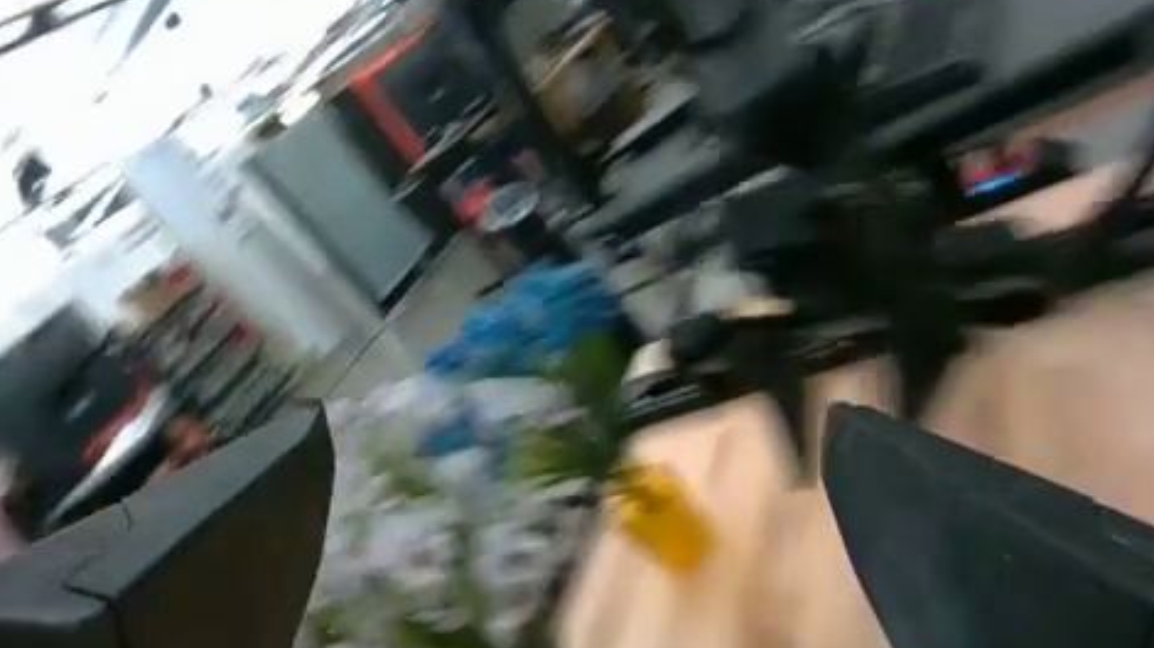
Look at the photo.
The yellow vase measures 6.1 centimetres across.
